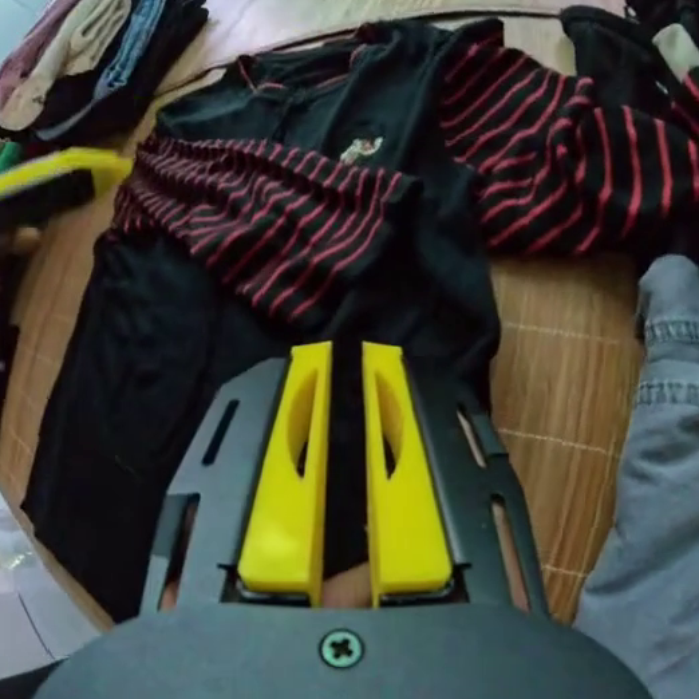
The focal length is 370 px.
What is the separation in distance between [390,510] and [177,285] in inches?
10.49

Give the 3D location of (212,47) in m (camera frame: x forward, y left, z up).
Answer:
(0.410, 0.193, 0.428)

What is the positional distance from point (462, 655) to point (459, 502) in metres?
0.031

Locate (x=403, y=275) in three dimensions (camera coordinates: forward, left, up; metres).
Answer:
(0.194, -0.028, 0.039)

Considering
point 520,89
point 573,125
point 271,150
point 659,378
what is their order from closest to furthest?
point 659,378, point 573,125, point 520,89, point 271,150

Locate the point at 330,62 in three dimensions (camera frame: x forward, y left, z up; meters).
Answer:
(0.271, 0.017, 0.250)

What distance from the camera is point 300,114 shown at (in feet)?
0.903

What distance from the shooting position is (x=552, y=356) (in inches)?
6.33

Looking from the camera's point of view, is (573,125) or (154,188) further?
(154,188)

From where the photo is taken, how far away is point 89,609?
0.238 meters

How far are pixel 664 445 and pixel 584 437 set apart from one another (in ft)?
0.135

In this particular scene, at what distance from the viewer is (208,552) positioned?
6.0 cm

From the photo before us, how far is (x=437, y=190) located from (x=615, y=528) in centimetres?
18.7

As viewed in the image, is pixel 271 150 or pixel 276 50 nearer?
pixel 271 150

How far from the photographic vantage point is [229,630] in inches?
1.75

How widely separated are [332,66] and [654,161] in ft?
0.864

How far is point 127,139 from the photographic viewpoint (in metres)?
0.436

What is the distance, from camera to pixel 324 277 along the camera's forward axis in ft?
0.695

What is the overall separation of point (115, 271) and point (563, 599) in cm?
42.0

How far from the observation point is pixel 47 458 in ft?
1.012

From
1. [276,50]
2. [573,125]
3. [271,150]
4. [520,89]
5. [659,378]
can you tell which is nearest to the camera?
[659,378]

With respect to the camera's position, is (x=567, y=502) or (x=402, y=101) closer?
(x=567, y=502)

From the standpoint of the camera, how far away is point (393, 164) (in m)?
0.211
